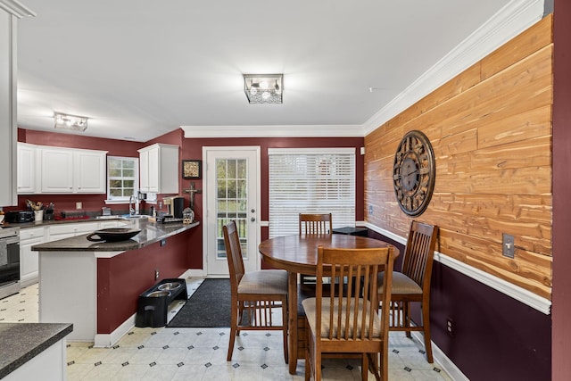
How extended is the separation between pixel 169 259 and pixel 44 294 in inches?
54.8

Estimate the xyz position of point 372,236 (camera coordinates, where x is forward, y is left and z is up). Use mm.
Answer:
(3883, -1264, -661)

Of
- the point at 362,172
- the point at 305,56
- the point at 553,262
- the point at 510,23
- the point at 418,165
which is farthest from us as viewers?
the point at 362,172

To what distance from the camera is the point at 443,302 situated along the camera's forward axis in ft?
7.04

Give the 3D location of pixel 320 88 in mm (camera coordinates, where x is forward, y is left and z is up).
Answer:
(2662, -351, 1014)

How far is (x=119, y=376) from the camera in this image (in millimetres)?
2020

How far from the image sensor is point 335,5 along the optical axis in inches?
58.2

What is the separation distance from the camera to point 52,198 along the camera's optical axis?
459 centimetres

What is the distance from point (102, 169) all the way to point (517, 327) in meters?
5.86

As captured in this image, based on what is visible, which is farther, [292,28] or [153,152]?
[153,152]

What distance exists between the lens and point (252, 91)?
243 centimetres

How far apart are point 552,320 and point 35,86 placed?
13.9ft

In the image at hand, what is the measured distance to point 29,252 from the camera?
3830 mm

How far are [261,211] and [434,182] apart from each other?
8.57 feet

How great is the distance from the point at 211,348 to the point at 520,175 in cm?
262

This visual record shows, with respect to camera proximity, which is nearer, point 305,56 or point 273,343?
point 305,56

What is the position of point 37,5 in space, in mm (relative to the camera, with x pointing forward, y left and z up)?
(1481, 1378, 1024)

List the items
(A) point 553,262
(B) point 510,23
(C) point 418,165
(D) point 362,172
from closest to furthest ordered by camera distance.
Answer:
(A) point 553,262 < (B) point 510,23 < (C) point 418,165 < (D) point 362,172

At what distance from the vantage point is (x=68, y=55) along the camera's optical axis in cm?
202

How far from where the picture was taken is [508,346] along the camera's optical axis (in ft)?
5.01

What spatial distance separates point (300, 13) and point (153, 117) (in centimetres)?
285

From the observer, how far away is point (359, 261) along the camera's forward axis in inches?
60.7

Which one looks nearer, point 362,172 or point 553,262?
point 553,262
